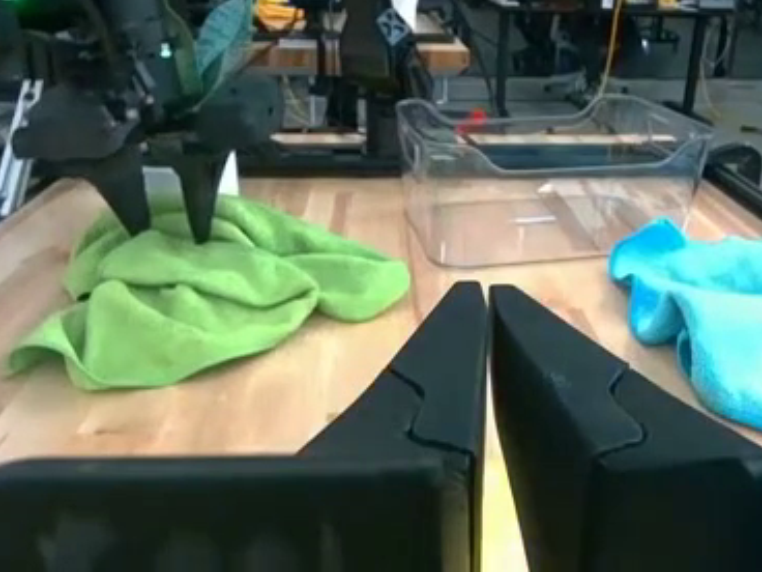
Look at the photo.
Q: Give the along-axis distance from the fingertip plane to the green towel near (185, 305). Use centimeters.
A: 27.1 centimeters
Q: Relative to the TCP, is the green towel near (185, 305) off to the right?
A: no
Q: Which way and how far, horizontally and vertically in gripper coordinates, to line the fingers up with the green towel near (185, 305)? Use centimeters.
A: left: 16.8 centimeters, down: 15.3 centimeters
